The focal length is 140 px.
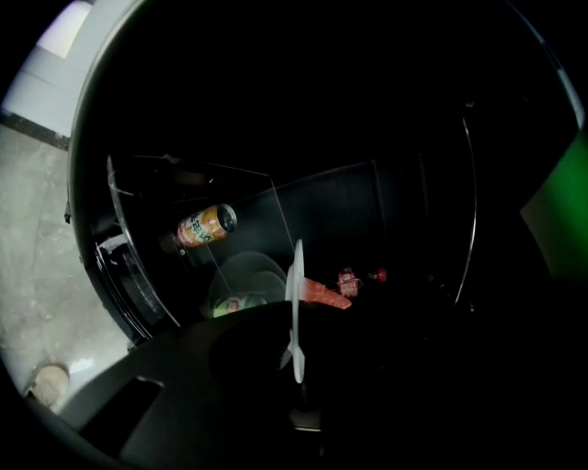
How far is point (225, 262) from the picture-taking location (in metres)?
0.308

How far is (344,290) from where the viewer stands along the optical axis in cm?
22.8

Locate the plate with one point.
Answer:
(296, 303)

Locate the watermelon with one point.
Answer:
(323, 292)

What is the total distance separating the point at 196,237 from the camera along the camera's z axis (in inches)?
8.70

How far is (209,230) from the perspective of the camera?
21.8cm

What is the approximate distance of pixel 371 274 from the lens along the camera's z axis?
0.770 ft

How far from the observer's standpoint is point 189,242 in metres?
0.230

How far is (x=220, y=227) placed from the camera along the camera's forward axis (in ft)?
0.725

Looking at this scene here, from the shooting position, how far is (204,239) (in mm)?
226
